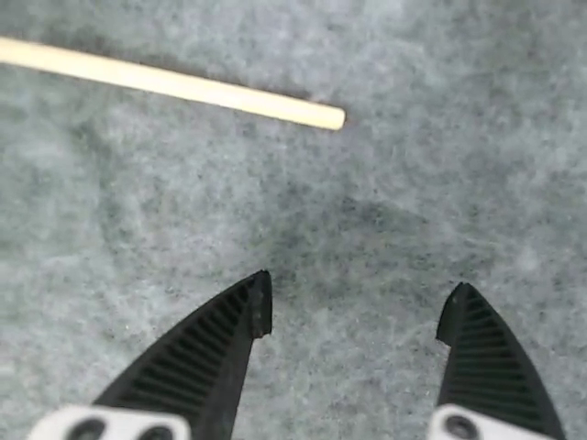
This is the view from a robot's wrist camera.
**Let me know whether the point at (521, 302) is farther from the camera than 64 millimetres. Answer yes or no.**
Yes.

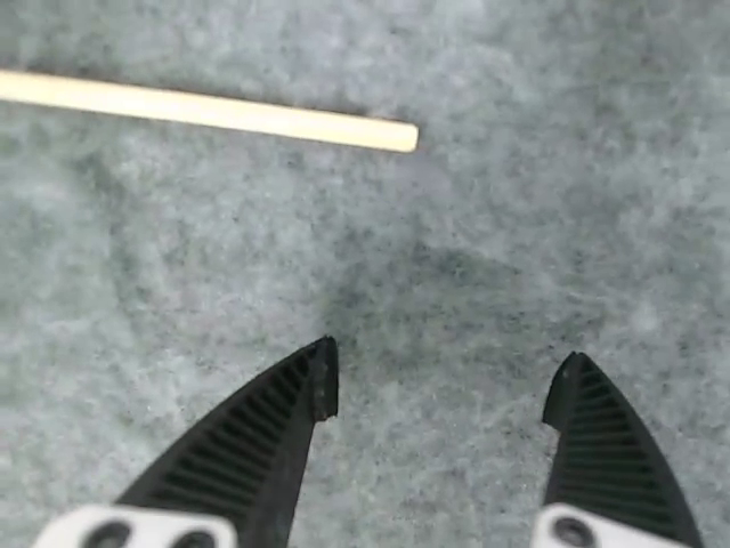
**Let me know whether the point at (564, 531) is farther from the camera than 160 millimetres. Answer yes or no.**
No.

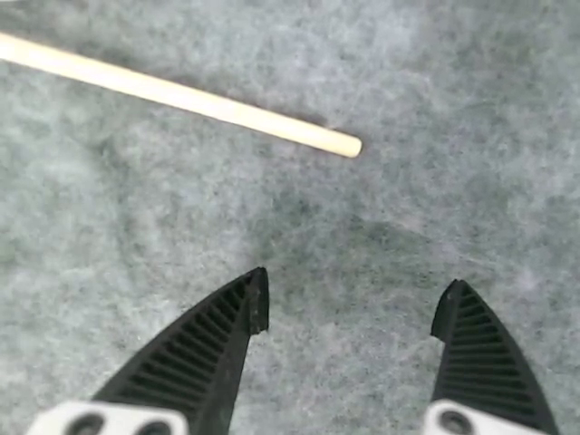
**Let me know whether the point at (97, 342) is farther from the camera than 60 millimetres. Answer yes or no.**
Yes.

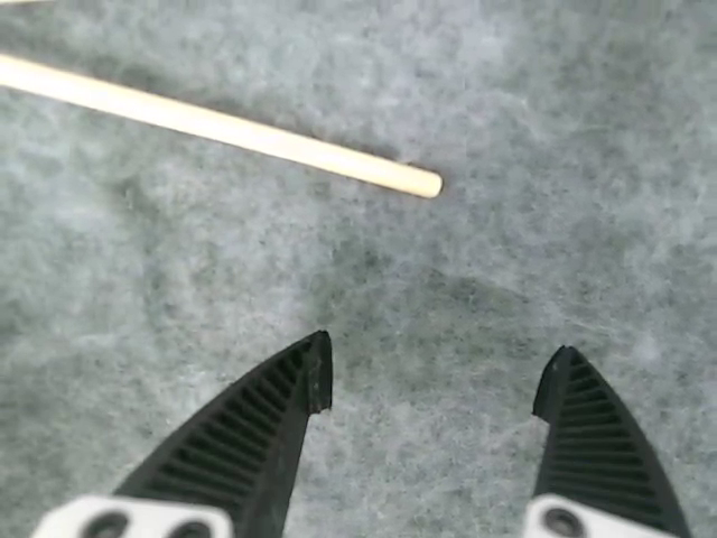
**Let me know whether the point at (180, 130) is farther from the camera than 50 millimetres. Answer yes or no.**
Yes.

